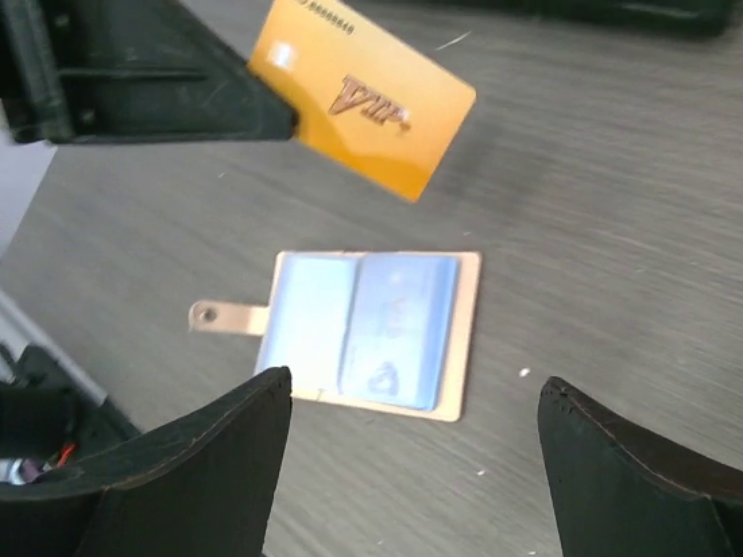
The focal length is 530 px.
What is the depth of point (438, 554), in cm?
30.1
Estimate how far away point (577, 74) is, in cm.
32.4
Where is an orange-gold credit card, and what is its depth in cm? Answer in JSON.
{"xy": [379, 107], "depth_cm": 21.0}
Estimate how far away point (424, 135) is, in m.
0.214
